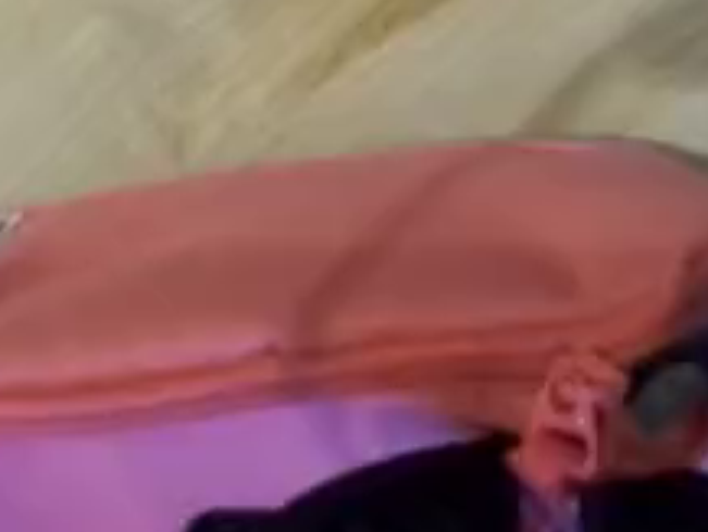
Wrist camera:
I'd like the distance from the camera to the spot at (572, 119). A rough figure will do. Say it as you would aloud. two hundred sixty-four millimetres
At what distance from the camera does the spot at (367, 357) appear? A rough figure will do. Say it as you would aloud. one hundred ninety-nine millimetres
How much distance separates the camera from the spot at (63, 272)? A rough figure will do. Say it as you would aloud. two hundred twenty-eight millimetres
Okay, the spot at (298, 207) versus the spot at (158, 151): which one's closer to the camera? the spot at (298, 207)
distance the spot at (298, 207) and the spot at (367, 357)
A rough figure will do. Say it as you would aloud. thirty-eight millimetres
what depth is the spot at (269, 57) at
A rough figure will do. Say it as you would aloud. two hundred eighty-eight millimetres
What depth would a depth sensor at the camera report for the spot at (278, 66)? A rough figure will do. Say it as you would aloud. two hundred eighty-eight millimetres
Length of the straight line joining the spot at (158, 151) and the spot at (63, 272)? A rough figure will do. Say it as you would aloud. seventy-seven millimetres
